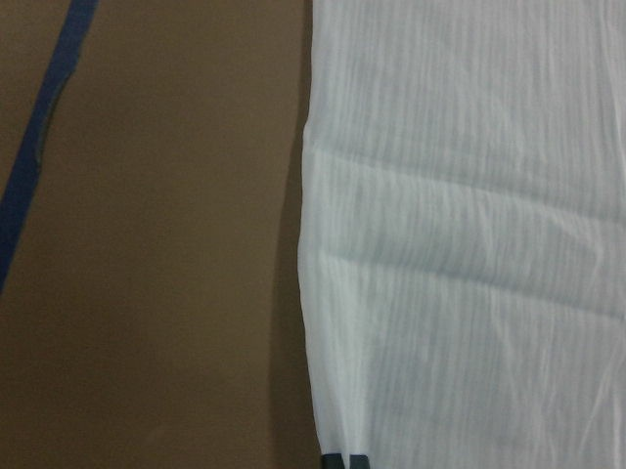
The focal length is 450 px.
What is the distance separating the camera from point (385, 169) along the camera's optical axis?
190 millimetres

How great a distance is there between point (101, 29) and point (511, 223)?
18.7cm

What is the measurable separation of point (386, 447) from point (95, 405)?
4.11 inches

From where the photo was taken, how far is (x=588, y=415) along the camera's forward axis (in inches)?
7.27

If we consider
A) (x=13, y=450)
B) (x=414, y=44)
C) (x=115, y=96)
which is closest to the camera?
(x=13, y=450)

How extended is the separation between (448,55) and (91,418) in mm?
206

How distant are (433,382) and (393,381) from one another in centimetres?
1.6

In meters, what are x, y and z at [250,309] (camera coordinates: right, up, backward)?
(-0.024, -0.027, -0.171)

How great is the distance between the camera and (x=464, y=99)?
204 mm

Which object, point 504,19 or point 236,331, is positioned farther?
point 504,19

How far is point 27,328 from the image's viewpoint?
0.513ft

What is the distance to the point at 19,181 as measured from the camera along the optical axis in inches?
6.47

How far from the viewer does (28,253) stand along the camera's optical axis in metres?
0.161

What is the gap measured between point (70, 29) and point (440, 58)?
0.156 m

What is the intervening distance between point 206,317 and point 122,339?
3.0 cm

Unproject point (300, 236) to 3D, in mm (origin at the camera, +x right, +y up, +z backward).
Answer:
(-5, 0, -179)

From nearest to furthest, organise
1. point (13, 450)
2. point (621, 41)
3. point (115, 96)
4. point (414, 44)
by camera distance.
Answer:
point (13, 450) → point (115, 96) → point (414, 44) → point (621, 41)

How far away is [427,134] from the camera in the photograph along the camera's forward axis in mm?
197

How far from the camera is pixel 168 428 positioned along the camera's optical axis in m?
0.158

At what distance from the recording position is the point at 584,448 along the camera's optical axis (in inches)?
7.15

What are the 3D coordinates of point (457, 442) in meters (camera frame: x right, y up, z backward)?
(0.055, -0.078, -0.173)

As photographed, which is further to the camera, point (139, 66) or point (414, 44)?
point (414, 44)

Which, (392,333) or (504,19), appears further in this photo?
(504,19)
